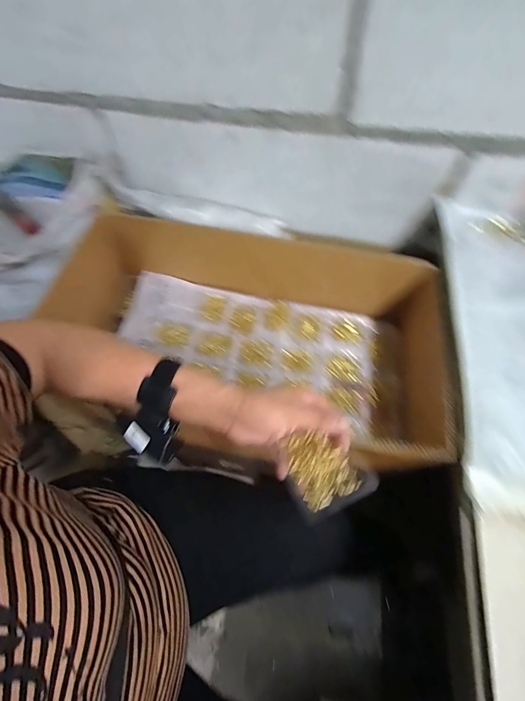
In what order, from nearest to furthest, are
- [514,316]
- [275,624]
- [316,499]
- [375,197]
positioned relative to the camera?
[316,499] → [514,316] → [375,197] → [275,624]

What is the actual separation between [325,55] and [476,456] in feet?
1.842

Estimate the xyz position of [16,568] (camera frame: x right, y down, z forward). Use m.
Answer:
(-0.154, 0.137, 0.194)

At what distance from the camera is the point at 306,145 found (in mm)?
540

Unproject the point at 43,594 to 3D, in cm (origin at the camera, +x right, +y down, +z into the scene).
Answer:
(-14.4, 16.0, 20.3)

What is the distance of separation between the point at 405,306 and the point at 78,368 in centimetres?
54.4

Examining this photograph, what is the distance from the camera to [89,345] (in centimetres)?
31.1

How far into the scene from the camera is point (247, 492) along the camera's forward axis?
0.620m

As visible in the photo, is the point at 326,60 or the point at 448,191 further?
the point at 448,191

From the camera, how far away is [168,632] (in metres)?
0.360

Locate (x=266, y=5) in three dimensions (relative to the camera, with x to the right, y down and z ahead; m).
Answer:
(0.005, -0.425, 0.409)

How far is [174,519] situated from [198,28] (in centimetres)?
76.4

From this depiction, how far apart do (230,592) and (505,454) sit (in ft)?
1.469

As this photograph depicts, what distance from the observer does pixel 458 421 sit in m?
0.397

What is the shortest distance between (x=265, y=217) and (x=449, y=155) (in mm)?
323

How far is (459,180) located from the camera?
21.13 inches

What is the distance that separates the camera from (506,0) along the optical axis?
364mm

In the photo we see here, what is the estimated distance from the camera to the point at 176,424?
35.2cm

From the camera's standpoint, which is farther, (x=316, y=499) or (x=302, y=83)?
(x=302, y=83)

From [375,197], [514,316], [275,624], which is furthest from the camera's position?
[275,624]

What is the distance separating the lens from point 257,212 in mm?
655

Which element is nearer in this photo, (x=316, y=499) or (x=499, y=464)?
(x=316, y=499)

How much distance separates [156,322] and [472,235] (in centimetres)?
57.8
